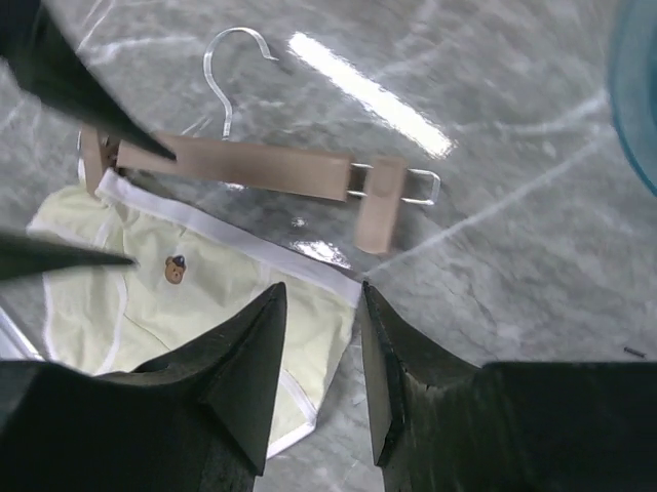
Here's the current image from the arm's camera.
If this image were projected onto a thin screen and watched from behind the screen, would the hook at 257,35 appear to the right or left of the underwear at 113,320?
Left

If the picture loses rows of pixels from its bottom, does the hook at 257,35 outlast the underwear at 113,320?
Yes

From the camera's view, which of the two is not the leftmost: the underwear at 113,320 or the hook at 257,35?
The hook

If a waterline drawn on the image rose steadily from its bottom edge, which of the underwear at 113,320 or the hook at 257,35 would it reach first?
The underwear

